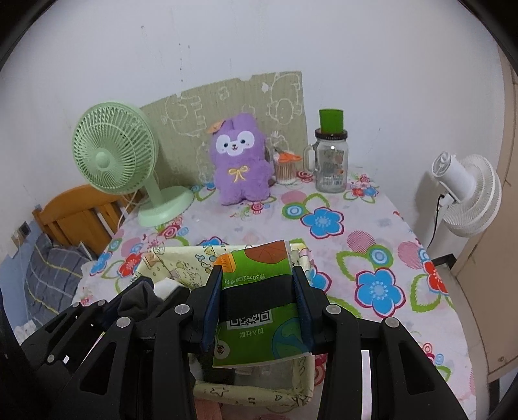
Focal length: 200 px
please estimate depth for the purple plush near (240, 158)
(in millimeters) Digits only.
421
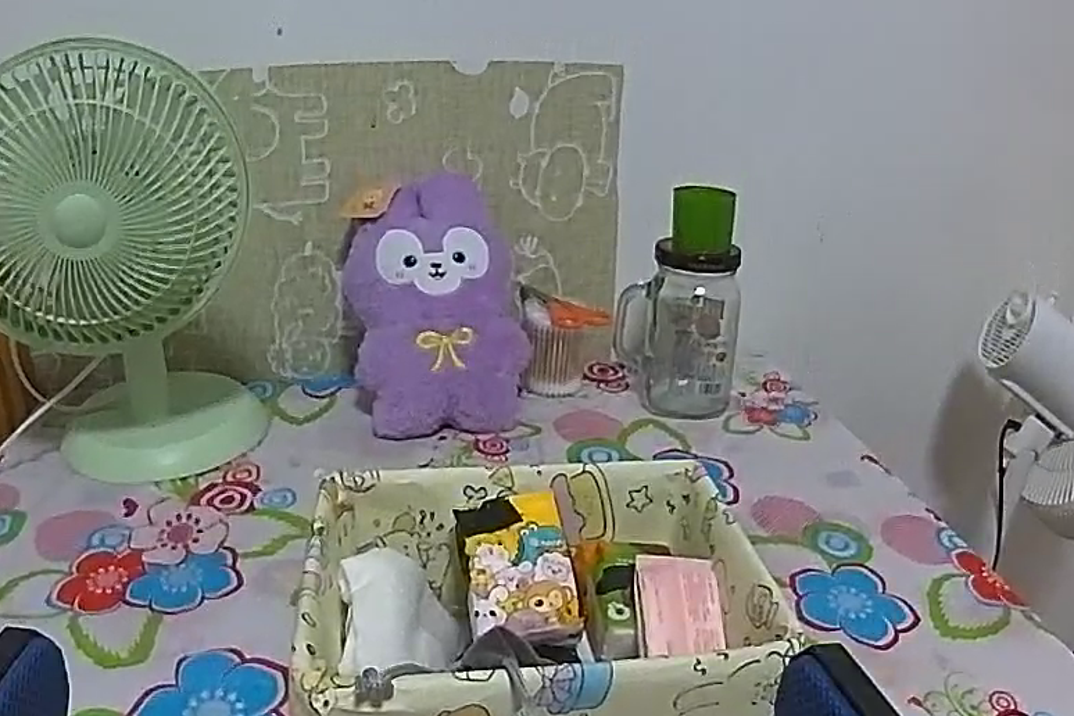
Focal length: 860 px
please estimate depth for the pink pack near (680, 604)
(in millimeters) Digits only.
362
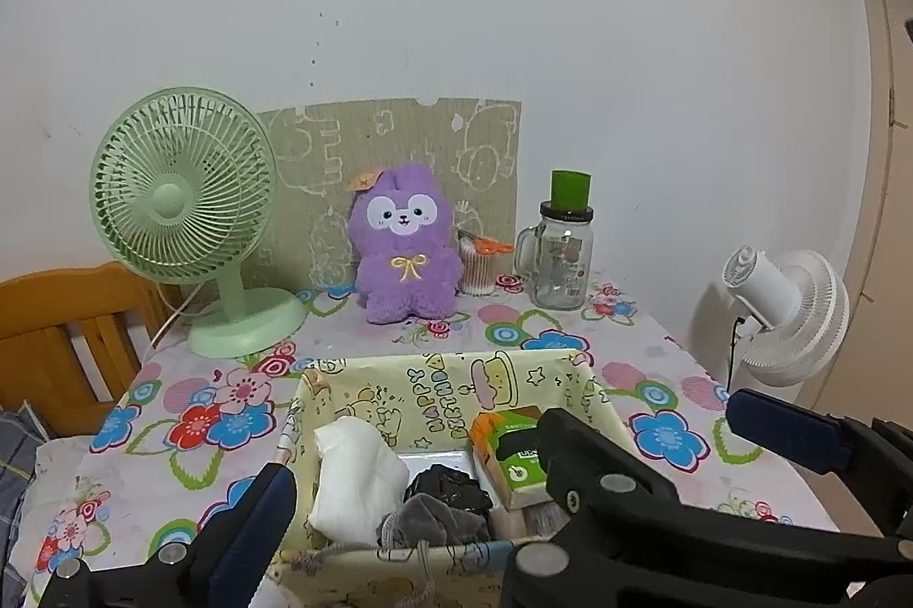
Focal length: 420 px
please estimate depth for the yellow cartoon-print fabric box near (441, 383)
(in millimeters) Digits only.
288
